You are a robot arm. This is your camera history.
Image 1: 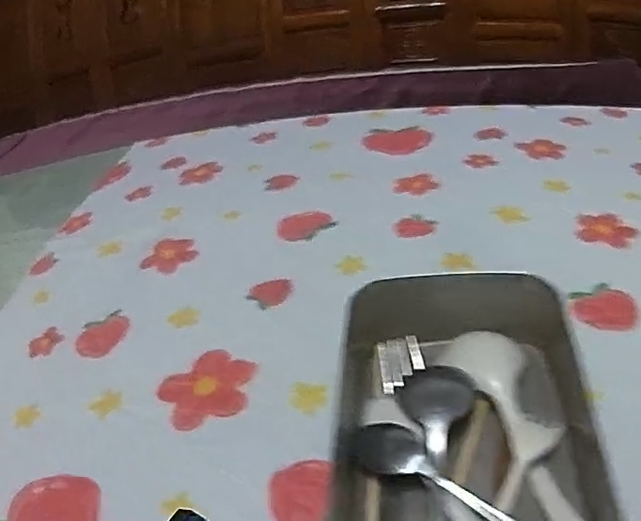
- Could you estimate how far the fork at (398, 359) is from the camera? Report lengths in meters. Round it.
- Approx. 0.33 m.
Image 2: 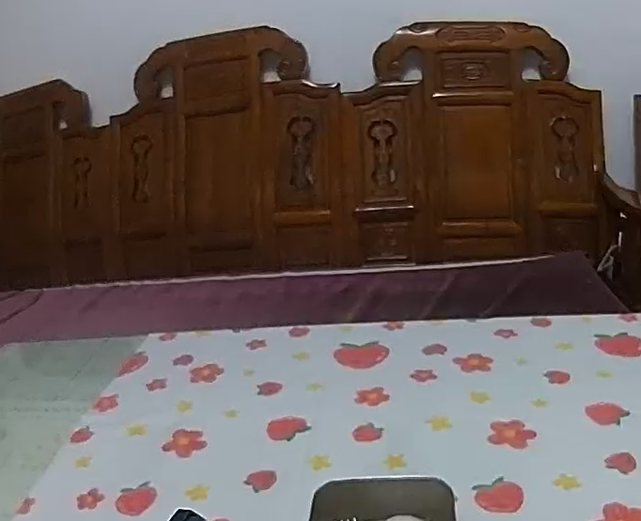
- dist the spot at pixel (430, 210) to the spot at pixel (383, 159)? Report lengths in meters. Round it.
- Approx. 0.19 m.
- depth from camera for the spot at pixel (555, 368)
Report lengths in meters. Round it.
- Approx. 0.72 m.
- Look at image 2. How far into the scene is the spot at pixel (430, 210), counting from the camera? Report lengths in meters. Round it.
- Approx. 1.51 m.
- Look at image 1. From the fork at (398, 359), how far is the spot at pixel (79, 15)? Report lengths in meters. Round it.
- Approx. 1.49 m.
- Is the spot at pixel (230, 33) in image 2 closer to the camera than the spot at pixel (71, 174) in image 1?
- No.
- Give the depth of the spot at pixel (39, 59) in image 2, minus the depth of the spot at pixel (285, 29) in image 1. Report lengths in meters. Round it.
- 0.36 m.
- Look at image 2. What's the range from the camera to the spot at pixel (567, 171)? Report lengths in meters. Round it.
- Approx. 1.43 m.
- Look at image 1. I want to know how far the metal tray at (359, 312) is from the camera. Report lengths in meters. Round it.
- Approx. 0.34 m.
